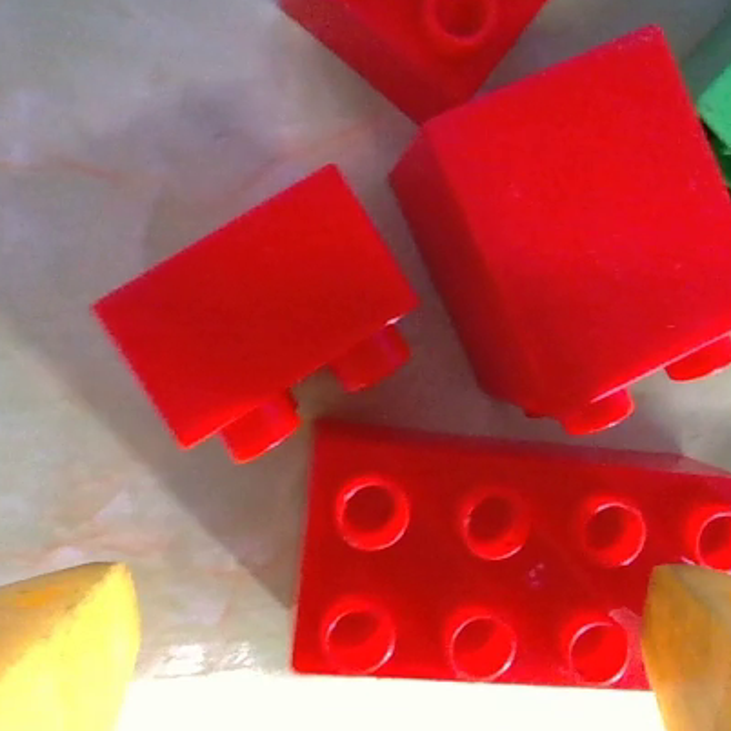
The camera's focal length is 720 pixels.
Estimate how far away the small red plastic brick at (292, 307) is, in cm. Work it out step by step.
Actual span ≈ 3.1 cm
Edges: (150, 396), (386, 249)
Apparent span = √((386 - 150)² + (396 - 249)²) = 278 px
Depth = focal length × actual span / apparent span = 720 × 3.1 / 278 = 8.0 cm
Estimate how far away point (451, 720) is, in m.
0.116
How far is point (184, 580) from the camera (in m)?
0.110
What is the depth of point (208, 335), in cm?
7.9
